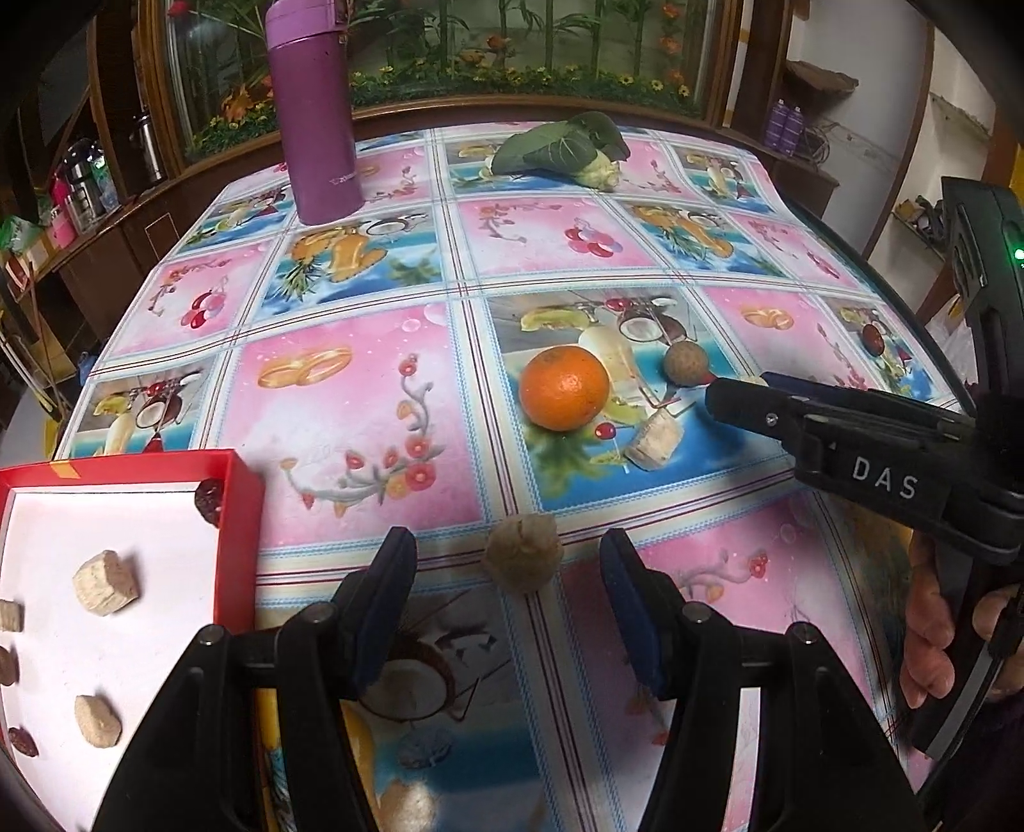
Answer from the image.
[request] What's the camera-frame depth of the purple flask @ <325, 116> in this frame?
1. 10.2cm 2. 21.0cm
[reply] 2
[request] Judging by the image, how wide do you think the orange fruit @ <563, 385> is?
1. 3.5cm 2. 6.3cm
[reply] 1
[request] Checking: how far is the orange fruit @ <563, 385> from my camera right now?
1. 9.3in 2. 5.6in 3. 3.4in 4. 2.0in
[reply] 2
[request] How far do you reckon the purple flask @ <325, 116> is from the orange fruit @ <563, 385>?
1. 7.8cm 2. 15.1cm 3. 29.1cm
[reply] 3
